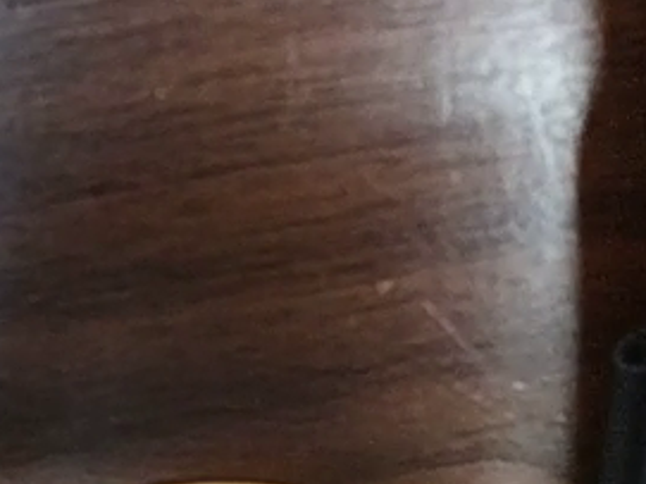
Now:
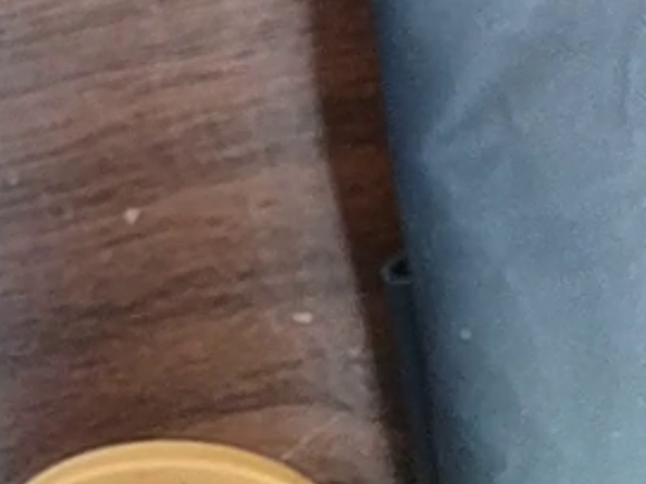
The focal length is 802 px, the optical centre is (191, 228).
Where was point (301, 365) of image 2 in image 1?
[511, 428]
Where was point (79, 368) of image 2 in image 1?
[302, 422]
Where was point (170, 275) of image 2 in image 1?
[411, 342]
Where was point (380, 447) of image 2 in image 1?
out of view
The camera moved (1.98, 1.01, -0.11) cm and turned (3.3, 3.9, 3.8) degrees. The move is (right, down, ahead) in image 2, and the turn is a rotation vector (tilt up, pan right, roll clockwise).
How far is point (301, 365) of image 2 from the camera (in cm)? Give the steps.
Match in image 1: (511, 428)
Lens distortion: too large to triangulate
Depth by eye ≈ 8.5 cm
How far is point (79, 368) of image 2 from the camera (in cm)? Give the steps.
Match in image 1: (302, 422)
Lens distortion: small
Corrected for the turn = (302, 422) rotated by (-3.3, -3.9, -3.8) degrees = (262, 464)
Parallax in x = 262 - 79 = 183 px
Pixels from centre = 262 - 191 = 71 px
Depth = (focal length × move right - pixels from centre × move ahead) / parallax = (802 × 1.98 - 71 × (-0.11)) / 183 = (1587.96 - (-7.81)) / 183 = 1595.77 / 183 = 8.7 cm
